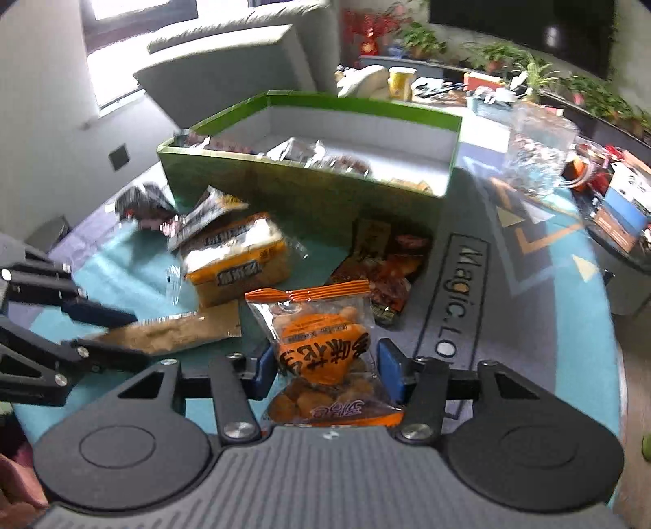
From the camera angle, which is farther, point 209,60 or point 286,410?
point 209,60

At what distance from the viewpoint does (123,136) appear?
3.094ft

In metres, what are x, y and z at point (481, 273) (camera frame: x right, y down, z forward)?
(0.121, 0.002, 0.220)

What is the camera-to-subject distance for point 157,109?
105.1cm

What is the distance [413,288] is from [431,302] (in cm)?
1.7

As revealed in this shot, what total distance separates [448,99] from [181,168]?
1029 mm

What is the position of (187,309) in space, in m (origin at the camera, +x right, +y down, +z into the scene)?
(-0.103, 0.028, 0.204)

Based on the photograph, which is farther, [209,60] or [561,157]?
[209,60]

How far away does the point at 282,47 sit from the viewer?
0.497 m

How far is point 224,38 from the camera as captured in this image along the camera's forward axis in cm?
52.9

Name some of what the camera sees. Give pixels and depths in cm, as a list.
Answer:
- yellow cake pack (240, 261): 18.8 cm
- worktop (529, 293): 20.3 cm

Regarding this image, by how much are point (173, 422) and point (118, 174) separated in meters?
1.338

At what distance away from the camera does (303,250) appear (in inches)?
9.56

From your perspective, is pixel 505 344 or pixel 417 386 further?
pixel 505 344

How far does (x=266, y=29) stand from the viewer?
50.2cm

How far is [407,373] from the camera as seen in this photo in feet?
0.300

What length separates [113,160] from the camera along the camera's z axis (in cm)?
94.3

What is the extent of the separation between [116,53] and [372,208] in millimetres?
1455
